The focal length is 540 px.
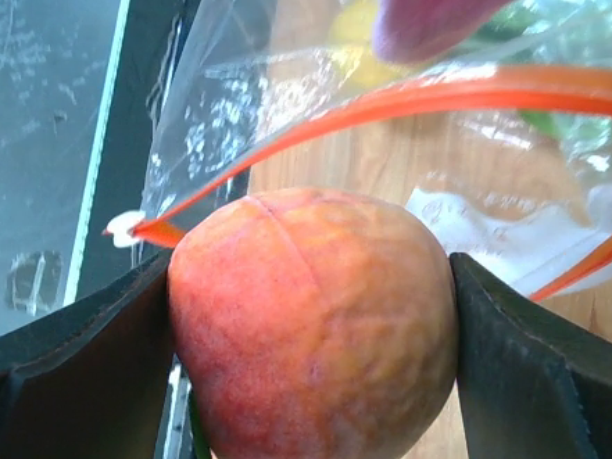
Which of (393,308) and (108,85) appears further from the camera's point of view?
(108,85)

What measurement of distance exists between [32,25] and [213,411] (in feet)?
1.514

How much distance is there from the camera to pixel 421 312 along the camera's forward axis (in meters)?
0.114

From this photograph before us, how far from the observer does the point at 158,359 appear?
128 millimetres

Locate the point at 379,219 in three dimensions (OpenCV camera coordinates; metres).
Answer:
(0.017, -0.002, 0.124)

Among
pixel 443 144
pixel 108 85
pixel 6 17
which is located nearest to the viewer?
pixel 443 144

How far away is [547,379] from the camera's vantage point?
0.078m

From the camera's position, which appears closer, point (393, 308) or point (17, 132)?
point (393, 308)

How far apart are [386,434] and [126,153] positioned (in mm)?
328

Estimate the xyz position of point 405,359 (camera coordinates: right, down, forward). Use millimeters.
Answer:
(20, 26, 109)

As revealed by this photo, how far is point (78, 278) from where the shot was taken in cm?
39.5

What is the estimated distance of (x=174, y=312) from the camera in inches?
4.83

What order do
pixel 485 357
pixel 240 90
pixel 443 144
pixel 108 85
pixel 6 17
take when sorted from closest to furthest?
pixel 485 357 < pixel 443 144 < pixel 240 90 < pixel 108 85 < pixel 6 17

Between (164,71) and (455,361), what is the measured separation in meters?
0.325

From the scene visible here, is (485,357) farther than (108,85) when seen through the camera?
No

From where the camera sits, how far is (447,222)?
0.900ft

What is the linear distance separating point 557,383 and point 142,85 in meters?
0.374

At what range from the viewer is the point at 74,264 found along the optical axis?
0.400 metres

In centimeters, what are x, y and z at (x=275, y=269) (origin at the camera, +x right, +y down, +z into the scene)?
(-0.6, 0.8, 11.2)

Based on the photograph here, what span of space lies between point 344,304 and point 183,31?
1.073 ft

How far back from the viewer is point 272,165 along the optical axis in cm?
33.4

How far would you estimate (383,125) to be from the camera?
302mm
